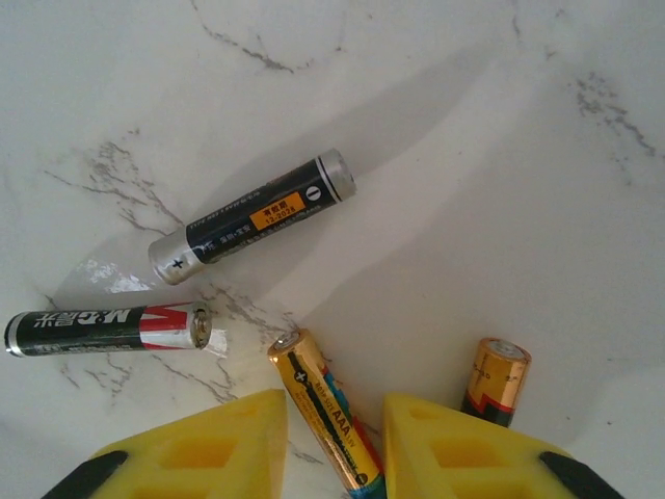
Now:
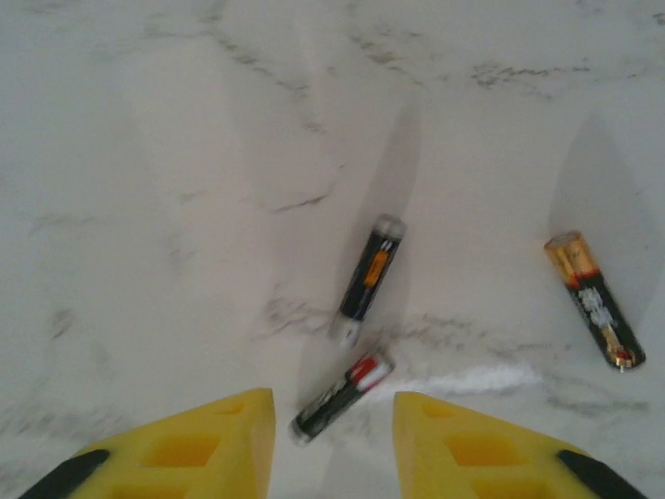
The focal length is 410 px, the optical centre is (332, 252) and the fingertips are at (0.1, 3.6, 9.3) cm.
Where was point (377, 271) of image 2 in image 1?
[273, 217]
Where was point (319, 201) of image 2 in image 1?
[274, 68]
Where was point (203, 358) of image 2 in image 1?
out of view
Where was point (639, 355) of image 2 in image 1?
out of view
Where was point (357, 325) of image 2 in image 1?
[195, 263]
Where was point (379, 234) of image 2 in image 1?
[321, 172]
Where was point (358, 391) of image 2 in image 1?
[141, 342]
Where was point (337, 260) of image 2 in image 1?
[242, 164]
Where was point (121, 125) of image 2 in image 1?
out of view
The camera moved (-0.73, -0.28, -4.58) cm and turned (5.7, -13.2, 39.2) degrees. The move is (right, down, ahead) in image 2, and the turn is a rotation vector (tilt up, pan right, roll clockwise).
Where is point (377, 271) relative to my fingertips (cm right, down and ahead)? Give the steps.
In image 1: (273, 217)
Lens distortion: small
Without the rotation = (273, 217) rotated by (-5.7, 13.2, -39.2) degrees = (366, 269)
Parallax in x = 366 - 377 = -11 px
Pixels from centre = 366 - 332 = 34 px
Depth = (focal length · move right - pixels from centre · move ahead) / parallax = (410 · (-0.73) - 34 · (-4.58)) / (-11) = (-299.3 - (-155.72)) / (-11) = -143.58 / (-11) = 13.1 cm
Right of the camera = (x - centre x) · depth / focal length = (377 - 332) · 13.1 / 410 = 1.4 cm
Down from the camera = (y - centre y) · depth / focal length = (271 - 252) · 13.1 / 410 = 0.6 cm
From the fingertips = (right, down, depth) - fingertips = (1.4, 0.6, 13.1) - (0.1, 3.6, 9.3) = (1.3, -3.0, 3.8) cm
If I closed now, would that point be between the fingertips? no
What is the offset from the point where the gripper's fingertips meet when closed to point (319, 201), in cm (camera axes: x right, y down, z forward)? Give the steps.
In image 1: (274, 68)
Lens distortion: small
Without the rotation = (274, 68) rotated by (-5.7, 13.2, -39.2) degrees = (279, 160)
Parallax in y = 160 - 201 = -41 px
Pixels from centre = 160 - 252 = -92 px
Depth = (focal length · move down - pixels from centre · move ahead) / parallax = (410 · (-0.28) - (-92) · (-4.58)) / (-41) = (-114.8 - 421.36) / (-41) = -536.16 / (-41) = 13.1 cm
Right of the camera = (x - centre x) · depth / focal length = (319 - 332) · 13.1 / 410 = -0.4 cm
Down from the camera = (y - centre y) · depth / focal length = (201 - 252) · 13.1 / 410 = -1.6 cm
From the fingertips = (right, down, depth) - fingertips = (-0.4, -1.6, 13.1) - (0.1, 3.6, 9.3) = (-0.5, -5.2, 3.8) cm
If I closed now, would that point be between the fingertips? no
